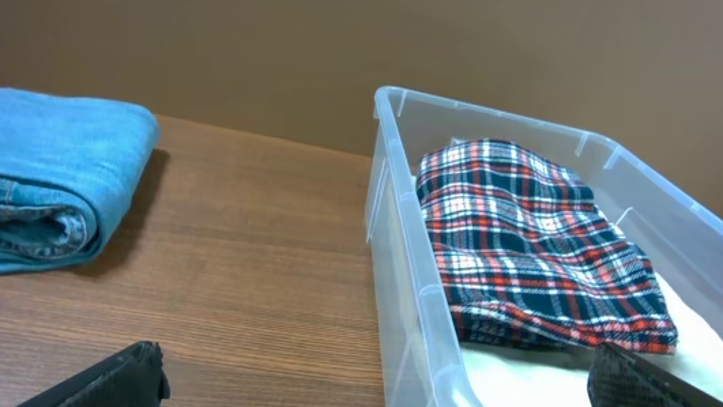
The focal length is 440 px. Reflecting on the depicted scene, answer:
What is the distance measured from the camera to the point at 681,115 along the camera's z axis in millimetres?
582

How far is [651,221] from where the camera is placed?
1.289 feet

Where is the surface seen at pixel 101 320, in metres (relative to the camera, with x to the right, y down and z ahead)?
(-0.170, 0.077, 0.295)

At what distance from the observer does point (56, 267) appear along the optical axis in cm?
32.0

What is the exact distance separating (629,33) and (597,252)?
0.338 m

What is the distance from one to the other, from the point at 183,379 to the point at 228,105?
394mm

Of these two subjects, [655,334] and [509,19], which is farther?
[509,19]

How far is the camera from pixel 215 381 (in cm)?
27.4

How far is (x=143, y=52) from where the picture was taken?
21.53 inches

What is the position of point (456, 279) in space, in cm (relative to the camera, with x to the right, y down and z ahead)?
(6.7, 5.3, 30.6)

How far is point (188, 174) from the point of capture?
476mm

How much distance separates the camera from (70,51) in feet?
1.794

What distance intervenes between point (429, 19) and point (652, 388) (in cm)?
51.6

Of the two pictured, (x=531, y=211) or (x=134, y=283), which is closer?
(x=134, y=283)

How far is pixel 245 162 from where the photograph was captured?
0.525 metres

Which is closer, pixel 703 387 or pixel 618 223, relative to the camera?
pixel 703 387

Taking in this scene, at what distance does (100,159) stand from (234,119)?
0.236 m

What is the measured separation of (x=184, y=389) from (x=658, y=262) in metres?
0.388

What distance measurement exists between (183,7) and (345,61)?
0.195 meters

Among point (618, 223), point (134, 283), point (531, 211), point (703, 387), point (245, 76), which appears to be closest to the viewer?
point (703, 387)

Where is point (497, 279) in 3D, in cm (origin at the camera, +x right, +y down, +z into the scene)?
(9.5, 5.3, 30.3)

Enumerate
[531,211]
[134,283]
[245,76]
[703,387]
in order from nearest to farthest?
[703,387] → [134,283] → [531,211] → [245,76]

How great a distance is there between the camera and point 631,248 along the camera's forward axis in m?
0.334
